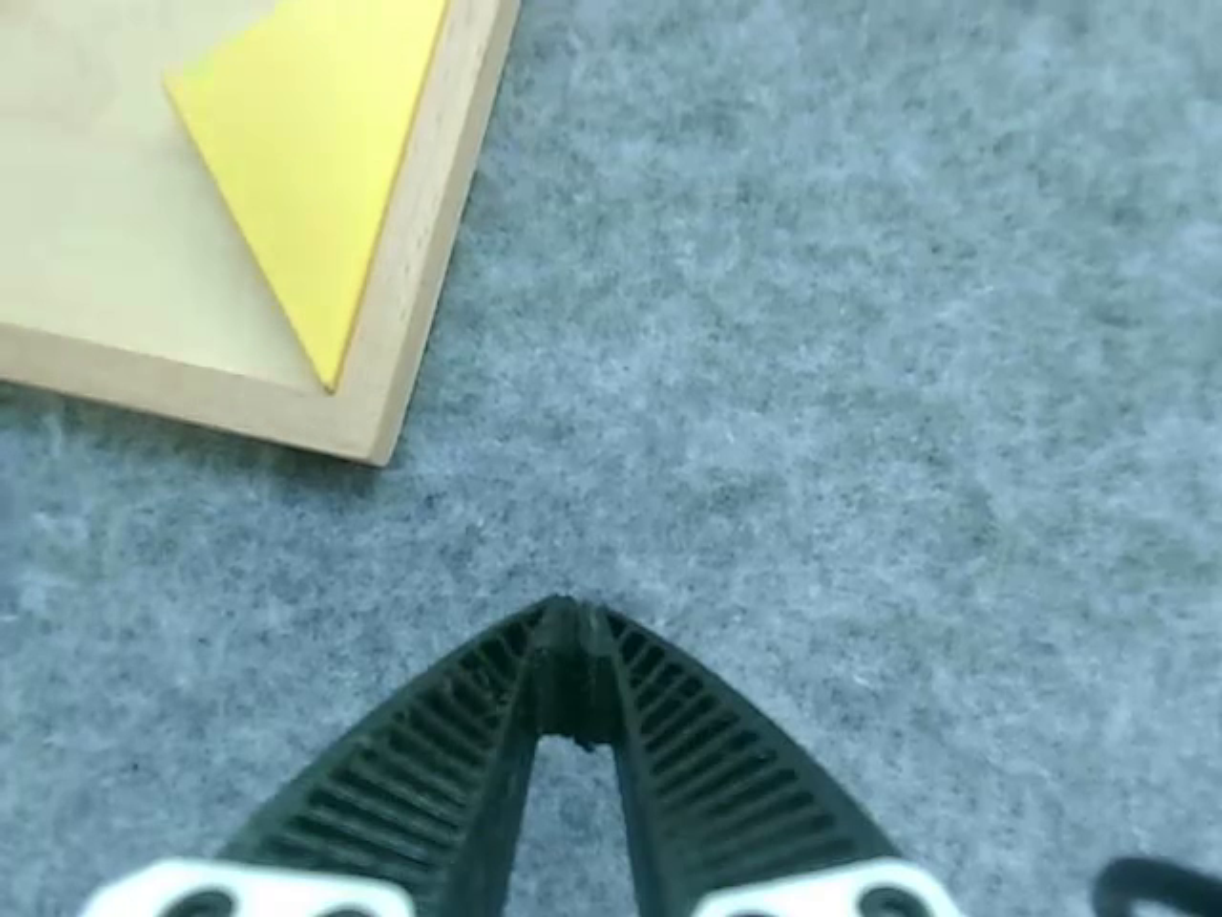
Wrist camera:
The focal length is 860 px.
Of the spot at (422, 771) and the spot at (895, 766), the spot at (422, 771) is higher.
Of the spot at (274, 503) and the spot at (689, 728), the spot at (274, 503) is lower.
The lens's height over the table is 14.0 centimeters.
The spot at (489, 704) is 3.8 centimeters above the table.
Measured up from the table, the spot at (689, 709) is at 3.6 centimeters.
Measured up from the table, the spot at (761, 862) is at 5.4 centimeters.
